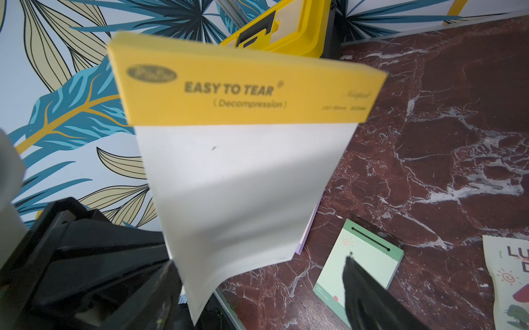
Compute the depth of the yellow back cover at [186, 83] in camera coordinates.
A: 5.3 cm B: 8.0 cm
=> A
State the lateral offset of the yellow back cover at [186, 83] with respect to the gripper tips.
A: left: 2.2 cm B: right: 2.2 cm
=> A
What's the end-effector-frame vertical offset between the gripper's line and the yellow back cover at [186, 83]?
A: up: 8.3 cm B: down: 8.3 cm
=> A
